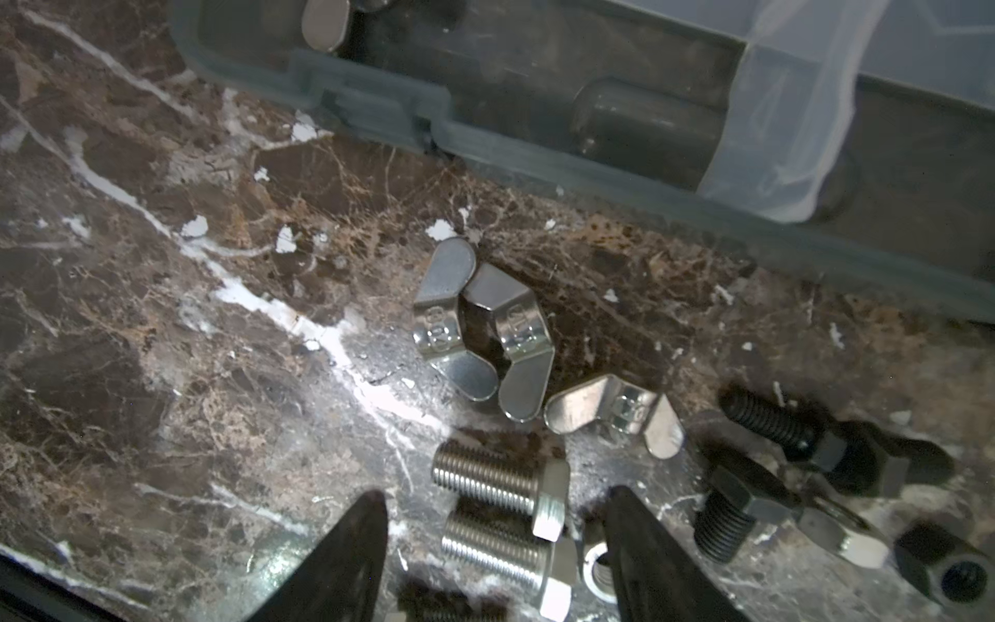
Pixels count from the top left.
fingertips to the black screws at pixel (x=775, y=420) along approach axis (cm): 2.8
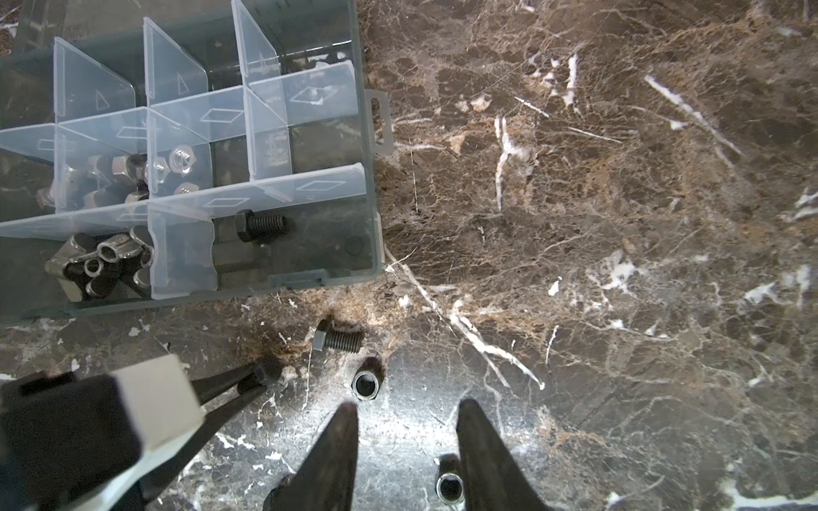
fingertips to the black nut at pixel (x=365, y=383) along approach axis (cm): 9.1
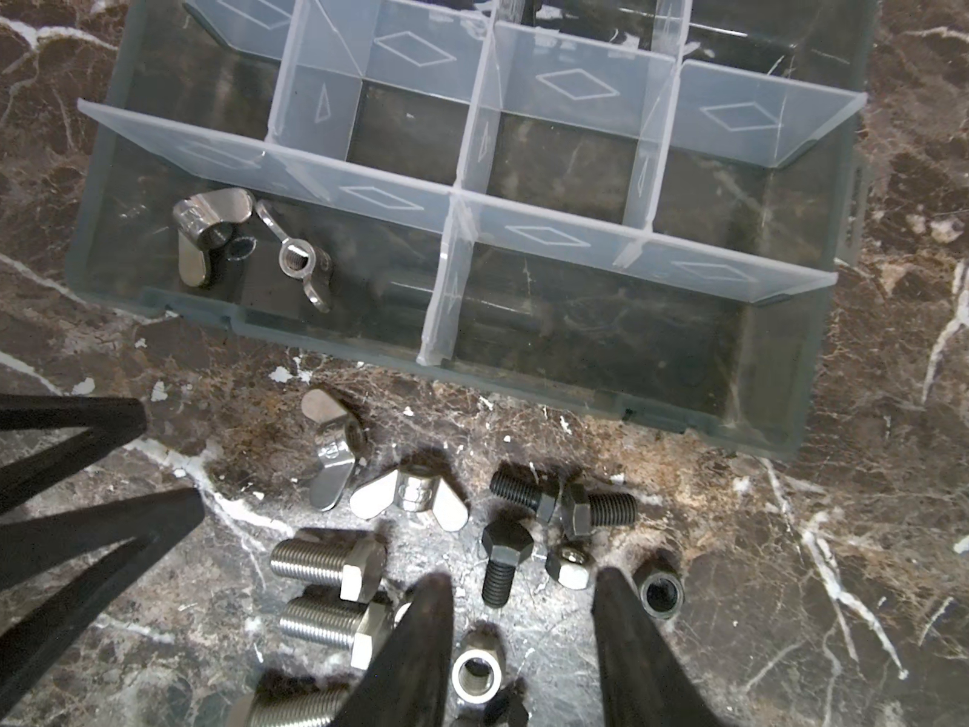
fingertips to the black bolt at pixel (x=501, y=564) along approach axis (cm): 6.7
